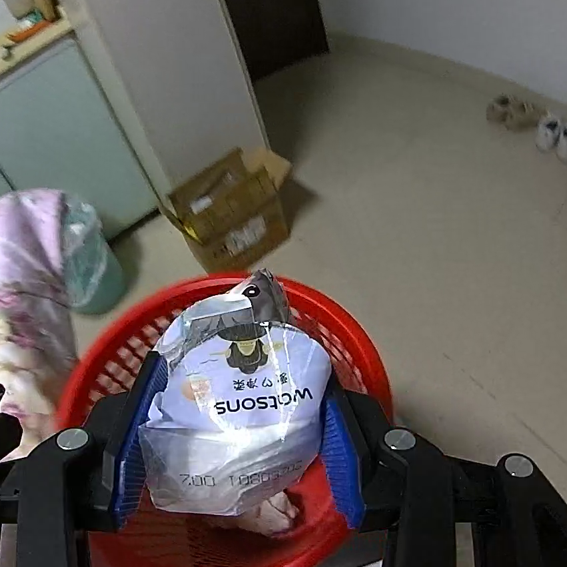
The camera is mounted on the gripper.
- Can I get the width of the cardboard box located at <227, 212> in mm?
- That'd be about 324 mm.
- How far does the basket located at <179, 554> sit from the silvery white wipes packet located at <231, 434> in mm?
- About 187 mm apart.
